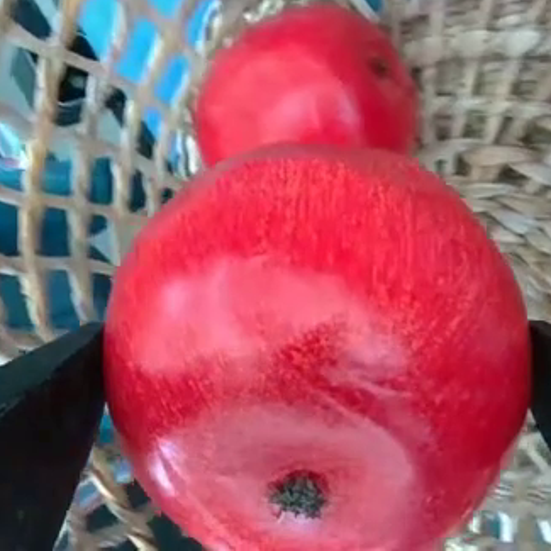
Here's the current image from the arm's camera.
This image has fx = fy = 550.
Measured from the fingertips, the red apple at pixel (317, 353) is thirty millimetres away.
